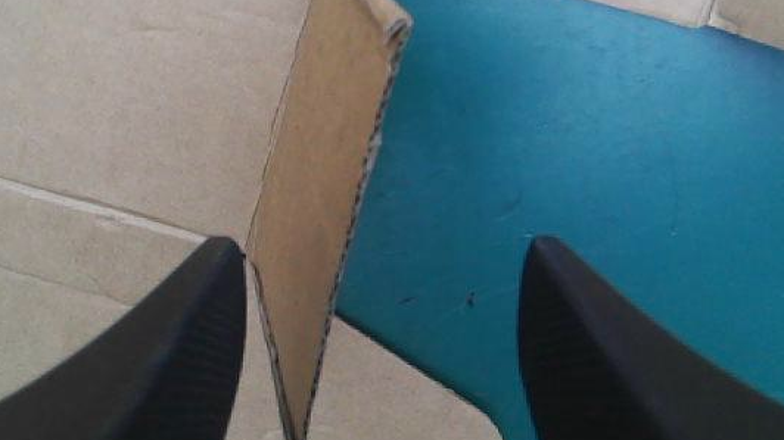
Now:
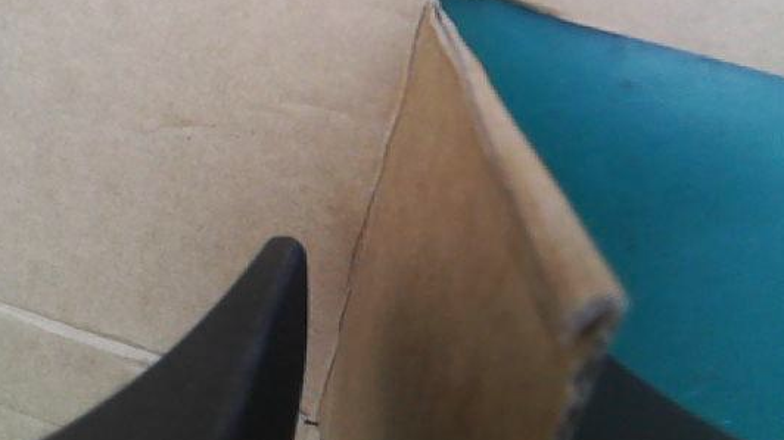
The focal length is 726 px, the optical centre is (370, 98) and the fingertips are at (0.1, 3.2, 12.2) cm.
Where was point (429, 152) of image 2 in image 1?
[324, 25]
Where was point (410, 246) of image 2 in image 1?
[312, 89]
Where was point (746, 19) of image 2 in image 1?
out of view
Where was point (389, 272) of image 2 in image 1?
[298, 115]
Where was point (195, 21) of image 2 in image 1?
out of view
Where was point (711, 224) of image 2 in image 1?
[511, 93]
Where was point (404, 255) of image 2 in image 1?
[308, 97]
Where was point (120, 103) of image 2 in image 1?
[98, 13]
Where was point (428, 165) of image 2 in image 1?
[324, 34]
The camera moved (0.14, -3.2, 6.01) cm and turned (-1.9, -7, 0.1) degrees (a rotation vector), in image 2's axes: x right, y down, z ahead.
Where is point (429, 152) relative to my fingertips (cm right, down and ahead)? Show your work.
In image 1: (324, 25)
Lens distortion: small
With the camera's turn undone = (324, 25) rotated by (1.9, 7, -0.1) degrees = (413, 1)
Disparity in y = 1 − 152 = -151 px
Pixels from centre = 1 − 98 = -97 px
Depth = (focal length × move down − pixels from centre × move ahead) ÷ disparity = (726 × (-3.2) − (-97) × 6.01) ÷ (-151) = (-2323.2 − (-582.97)) ÷ (-151) = -1740.23 ÷ (-151) = 11.5 cm
Right of the camera = (x − centre x) × depth ÷ focal length = (429 − 370) × 11.5 ÷ 726 = 0.9 cm
Down from the camera = (y − centre y) × depth ÷ focal length = (152 − 98) × 11.5 ÷ 726 = 0.9 cm
From the fingertips = (right, down, depth) − fingertips = (0.9, 0.9, 11.5) − (0.1, 3.2, 12.2) = (0.8, -2.3, -0.7) cm
If I closed now, would that point be between the fingertips? no
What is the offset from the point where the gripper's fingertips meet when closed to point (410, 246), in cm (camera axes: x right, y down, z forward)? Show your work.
In image 1: (312, 89)
Lens distortion: small
With the camera's turn undone = (312, 89) rotated by (1.9, 7, -0.1) degrees = (401, 65)
Disparity in y = 65 − 246 = -181 px
Pixels from centre = 65 − 98 = -33 px
Depth = (focal length × move down − pixels from centre × move ahead) ÷ disparity = (726 × (-3.2) − (-33) × 6.01) ÷ (-181) = (-2323.2 − (-198.33)) ÷ (-181) = -2124.87 ÷ (-181) = 11.7 cm
Right of the camera = (x − centre x) × depth ÷ focal length = (410 − 370) × 11.7 ÷ 726 = 0.6 cm
Down from the camera = (y − centre y) × depth ÷ focal length = (246 − 98) × 11.7 ÷ 726 = 2.4 cm
From the fingertips = (right, down, depth) − fingertips = (0.6, 2.4, 11.7) − (0.1, 3.2, 12.2) = (0.5, -0.8, -0.5) cm
If I closed now, would that point be between the fingertips? yes
